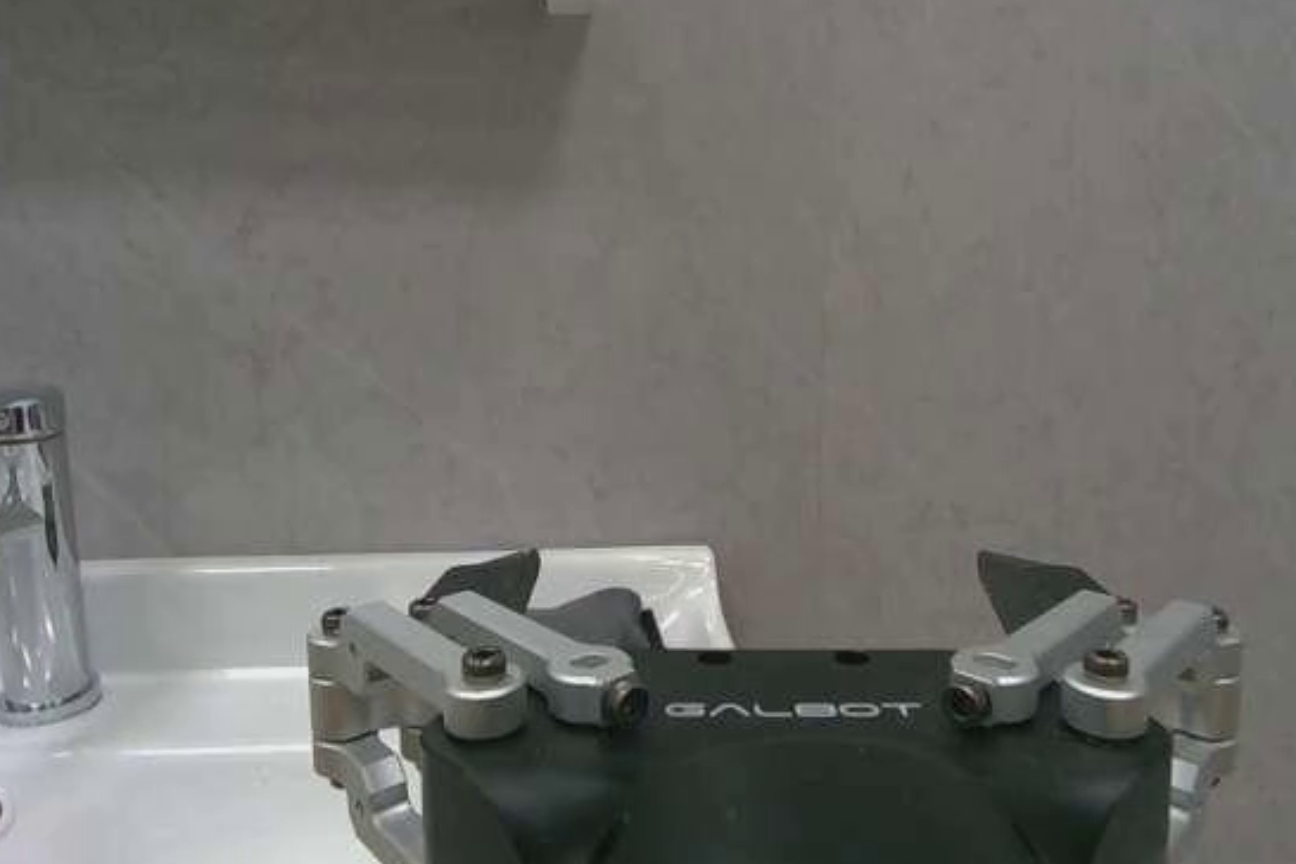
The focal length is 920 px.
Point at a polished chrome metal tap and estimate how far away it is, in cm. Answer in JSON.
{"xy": [17, 430], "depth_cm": 50.1}
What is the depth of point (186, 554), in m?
0.606
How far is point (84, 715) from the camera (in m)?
0.535
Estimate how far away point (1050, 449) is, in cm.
69.0
